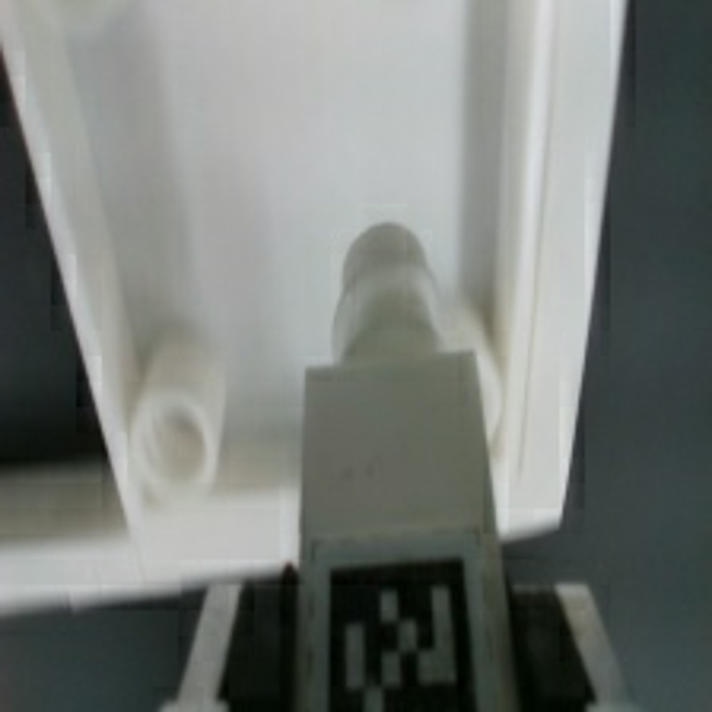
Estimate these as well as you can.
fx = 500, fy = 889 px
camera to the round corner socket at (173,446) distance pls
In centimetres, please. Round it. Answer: ~21 cm.
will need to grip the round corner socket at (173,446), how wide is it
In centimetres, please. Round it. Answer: ~3 cm.
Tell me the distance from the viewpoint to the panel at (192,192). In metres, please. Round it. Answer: ~0.19 m.
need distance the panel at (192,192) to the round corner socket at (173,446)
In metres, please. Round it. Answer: ~0.06 m.
